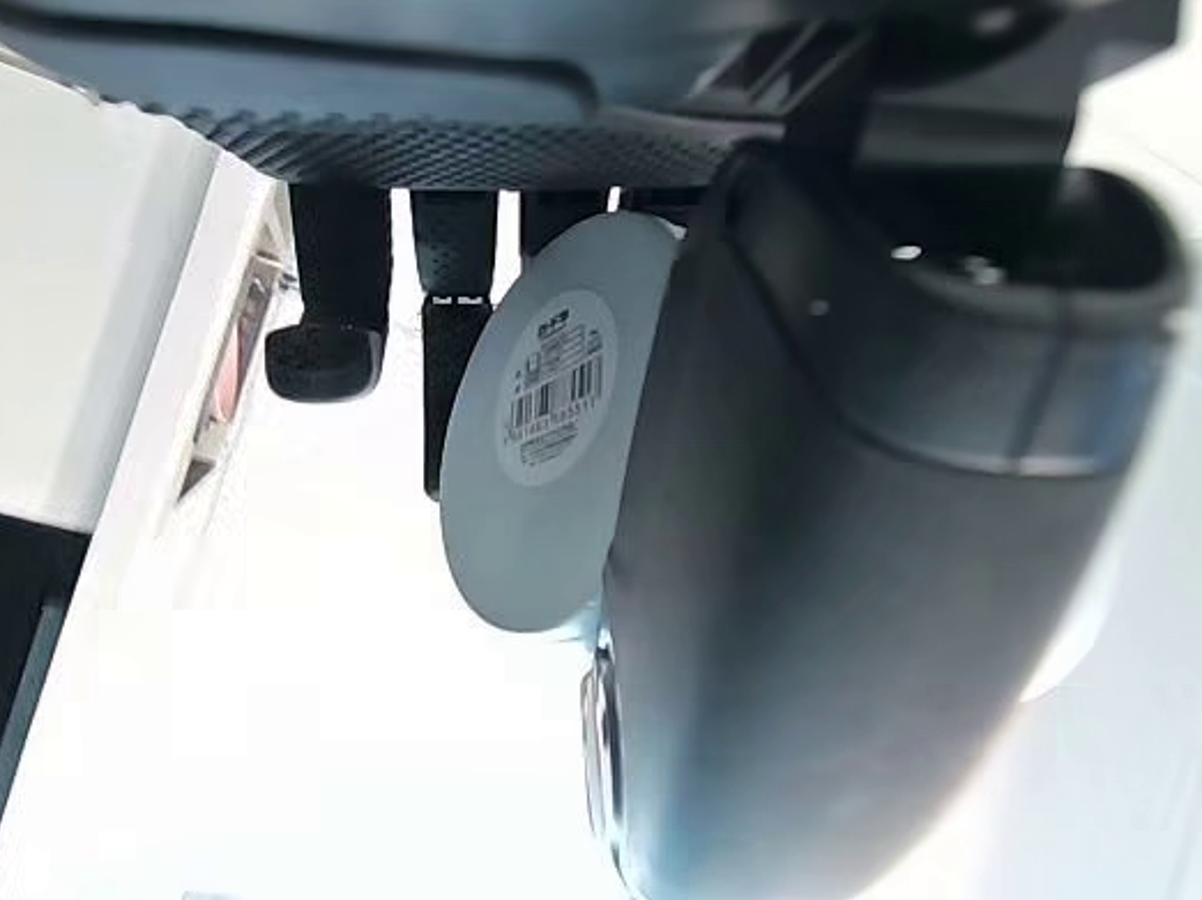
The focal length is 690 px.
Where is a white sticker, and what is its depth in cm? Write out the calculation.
Pixel: (563, 364)
Endpoints: (528, 484), (586, 290)
Size in pixels = √((586 - 528)² + (484 - 290)²) = 202 px
Actual size ≈ 3.1 cm
Distance = focal length × actual size / size in pixels = 690 × 3.1 / 202 = 10.6 cm
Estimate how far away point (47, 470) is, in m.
0.639
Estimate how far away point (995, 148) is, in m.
0.047
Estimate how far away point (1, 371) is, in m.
0.629
